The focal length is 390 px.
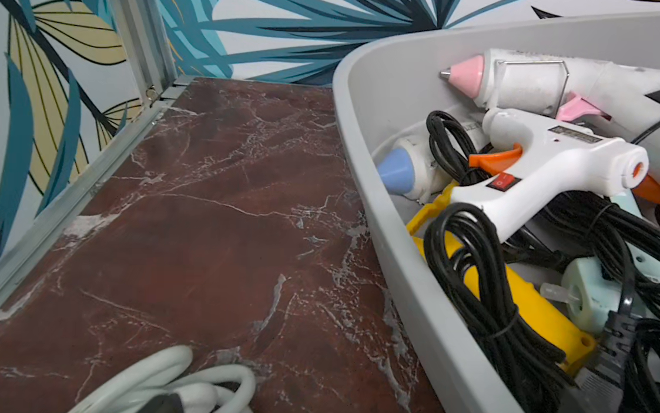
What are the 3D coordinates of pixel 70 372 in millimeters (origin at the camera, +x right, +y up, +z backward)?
(-127, -76, -214)

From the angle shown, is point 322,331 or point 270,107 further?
point 270,107

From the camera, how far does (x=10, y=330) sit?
0.231 meters

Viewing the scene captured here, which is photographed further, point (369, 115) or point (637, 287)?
point (369, 115)

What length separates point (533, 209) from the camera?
17.6cm

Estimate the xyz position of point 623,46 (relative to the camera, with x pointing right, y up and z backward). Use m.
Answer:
(0.266, 0.136, -0.324)

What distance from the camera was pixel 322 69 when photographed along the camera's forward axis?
1.478 ft

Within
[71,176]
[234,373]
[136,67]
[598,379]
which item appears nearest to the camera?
[598,379]

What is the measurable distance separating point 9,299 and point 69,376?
0.068m

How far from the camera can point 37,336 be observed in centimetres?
22.9

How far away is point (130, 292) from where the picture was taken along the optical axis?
0.808ft

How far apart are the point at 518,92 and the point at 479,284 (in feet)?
0.619

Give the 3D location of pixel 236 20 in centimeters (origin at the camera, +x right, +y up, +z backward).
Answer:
(-9.9, 19.0, -43.1)

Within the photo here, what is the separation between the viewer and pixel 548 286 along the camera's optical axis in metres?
0.195

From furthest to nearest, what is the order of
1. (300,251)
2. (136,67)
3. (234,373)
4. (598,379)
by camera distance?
1. (136,67)
2. (300,251)
3. (234,373)
4. (598,379)

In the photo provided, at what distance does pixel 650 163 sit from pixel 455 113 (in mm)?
146

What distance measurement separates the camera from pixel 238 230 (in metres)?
0.278

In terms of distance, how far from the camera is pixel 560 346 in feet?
0.600

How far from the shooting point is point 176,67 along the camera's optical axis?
1.570 ft

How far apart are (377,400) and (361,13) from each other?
346 millimetres

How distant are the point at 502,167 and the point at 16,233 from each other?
37.2cm

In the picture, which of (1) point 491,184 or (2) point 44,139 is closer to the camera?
(1) point 491,184

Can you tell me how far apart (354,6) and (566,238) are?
0.992ft
